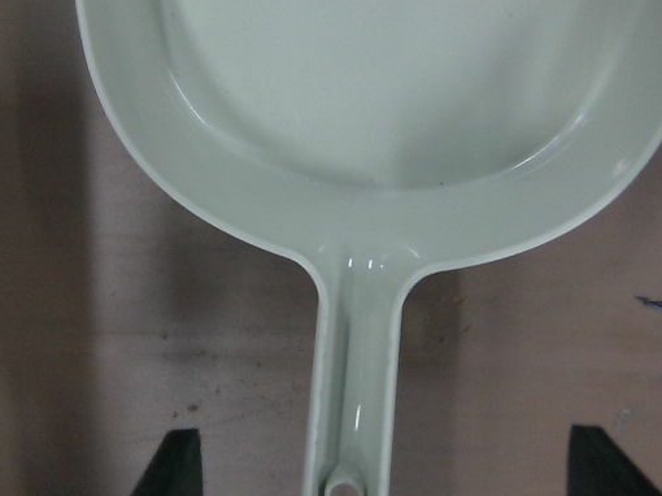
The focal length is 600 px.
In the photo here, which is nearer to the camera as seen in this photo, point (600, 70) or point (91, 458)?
point (600, 70)

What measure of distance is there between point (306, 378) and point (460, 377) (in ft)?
0.237

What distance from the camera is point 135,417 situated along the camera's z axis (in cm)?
30.0

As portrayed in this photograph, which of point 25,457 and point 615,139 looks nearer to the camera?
point 615,139

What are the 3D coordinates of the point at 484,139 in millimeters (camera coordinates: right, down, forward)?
(65, -46, 253)

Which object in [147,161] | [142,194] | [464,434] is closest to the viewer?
[147,161]

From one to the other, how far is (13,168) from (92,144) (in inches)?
1.50

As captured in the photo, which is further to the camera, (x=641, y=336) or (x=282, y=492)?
(x=282, y=492)

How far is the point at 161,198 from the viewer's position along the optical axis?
26.8cm

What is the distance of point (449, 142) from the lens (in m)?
0.254

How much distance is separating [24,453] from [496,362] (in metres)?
0.238

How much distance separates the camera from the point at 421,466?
30.1cm

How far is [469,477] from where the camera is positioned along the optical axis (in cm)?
30.2

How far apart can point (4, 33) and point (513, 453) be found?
0.977ft

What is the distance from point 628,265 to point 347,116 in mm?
141

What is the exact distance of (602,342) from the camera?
0.278m

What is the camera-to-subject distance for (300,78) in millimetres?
248

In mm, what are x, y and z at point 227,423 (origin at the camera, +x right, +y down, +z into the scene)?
(-50, 86, 299)

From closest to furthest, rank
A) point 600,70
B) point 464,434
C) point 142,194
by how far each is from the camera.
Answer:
point 600,70, point 142,194, point 464,434

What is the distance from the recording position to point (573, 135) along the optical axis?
24.9cm

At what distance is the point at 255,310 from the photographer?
0.281m

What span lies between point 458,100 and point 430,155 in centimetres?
2.5

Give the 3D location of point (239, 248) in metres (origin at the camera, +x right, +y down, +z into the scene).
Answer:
(-0.041, 0.000, 0.272)
